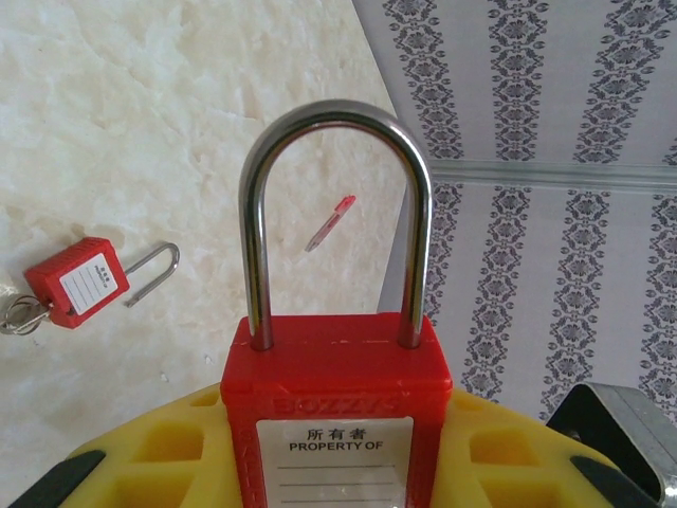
- Say the depth of the point at x=610, y=180. Roughly is fine. Write numbers in words.
- Seventy-six centimetres.
- Is the point at x=234, y=56 less than 70 centimetres from the camera? Answer yes or no.
- Yes.
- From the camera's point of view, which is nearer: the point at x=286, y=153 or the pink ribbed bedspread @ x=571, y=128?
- Pink ribbed bedspread not visible.
